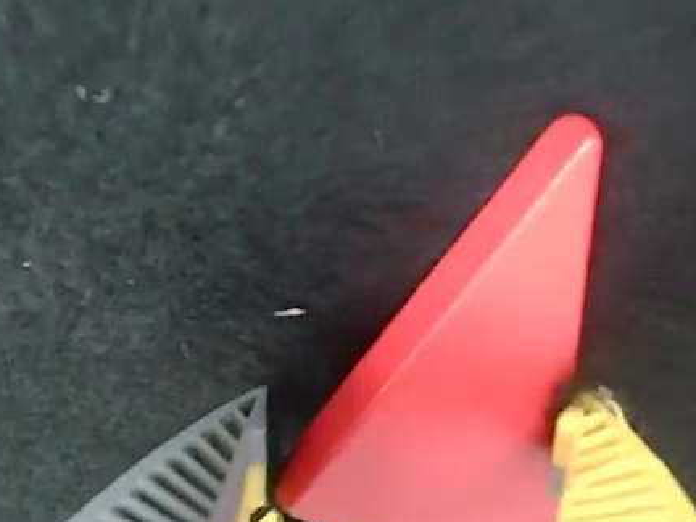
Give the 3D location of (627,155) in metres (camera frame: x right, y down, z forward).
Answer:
(0.035, -0.013, 0.095)

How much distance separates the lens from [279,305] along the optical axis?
0.355ft

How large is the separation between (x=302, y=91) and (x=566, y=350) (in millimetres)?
52

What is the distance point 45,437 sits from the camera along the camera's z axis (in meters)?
0.124

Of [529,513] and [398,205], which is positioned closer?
[398,205]

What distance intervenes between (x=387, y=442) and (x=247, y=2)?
0.210 ft

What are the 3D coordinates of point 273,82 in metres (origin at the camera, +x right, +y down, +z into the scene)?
(-0.009, -0.022, 0.092)

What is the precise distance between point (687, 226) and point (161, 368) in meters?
0.079

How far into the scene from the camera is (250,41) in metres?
0.090

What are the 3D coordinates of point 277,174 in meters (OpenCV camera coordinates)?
(-0.009, -0.011, 0.098)

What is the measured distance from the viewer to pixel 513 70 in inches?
3.56

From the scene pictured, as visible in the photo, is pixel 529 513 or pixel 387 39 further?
pixel 529 513

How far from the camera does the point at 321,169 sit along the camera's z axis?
3.84 inches

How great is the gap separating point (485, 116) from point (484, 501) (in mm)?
63

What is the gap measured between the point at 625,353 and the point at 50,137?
8.7 centimetres

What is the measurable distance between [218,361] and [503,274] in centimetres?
4.6

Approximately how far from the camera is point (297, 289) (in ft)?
0.351

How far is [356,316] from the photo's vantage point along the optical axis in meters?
0.109

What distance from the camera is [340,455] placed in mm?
109

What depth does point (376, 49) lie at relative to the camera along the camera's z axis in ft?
0.294
